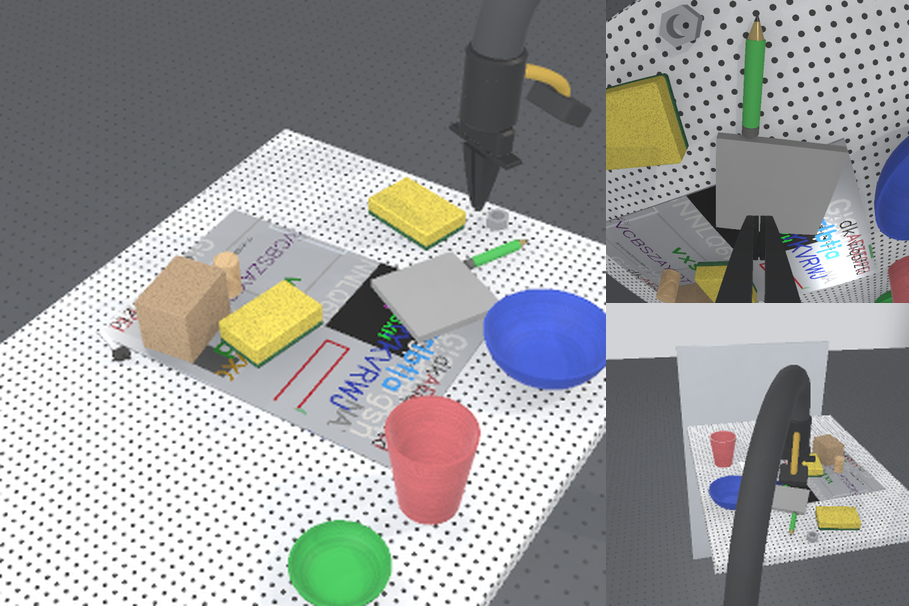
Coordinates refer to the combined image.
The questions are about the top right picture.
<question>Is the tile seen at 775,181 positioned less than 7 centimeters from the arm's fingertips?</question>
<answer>No</answer>
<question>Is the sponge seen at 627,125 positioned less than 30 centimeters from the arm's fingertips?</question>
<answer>Yes</answer>
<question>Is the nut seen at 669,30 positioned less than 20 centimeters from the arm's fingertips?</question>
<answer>Yes</answer>
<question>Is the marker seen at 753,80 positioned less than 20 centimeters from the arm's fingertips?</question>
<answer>Yes</answer>
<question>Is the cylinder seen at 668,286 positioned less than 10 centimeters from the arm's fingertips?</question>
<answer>No</answer>
